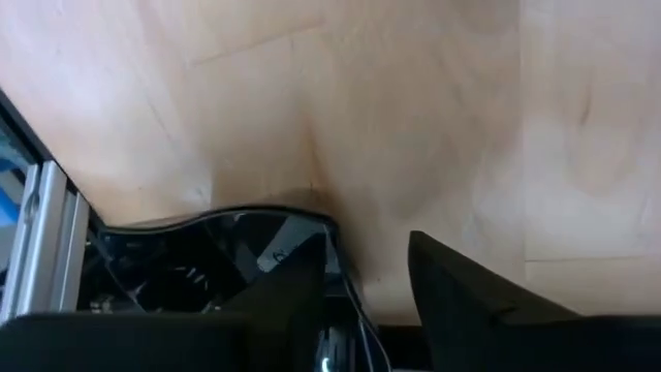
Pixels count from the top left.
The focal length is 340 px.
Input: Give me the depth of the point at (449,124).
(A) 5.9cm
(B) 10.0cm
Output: (B)
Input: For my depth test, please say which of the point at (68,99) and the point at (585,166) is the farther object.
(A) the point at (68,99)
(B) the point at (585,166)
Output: (A)
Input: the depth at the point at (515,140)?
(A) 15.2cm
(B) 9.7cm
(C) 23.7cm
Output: (B)
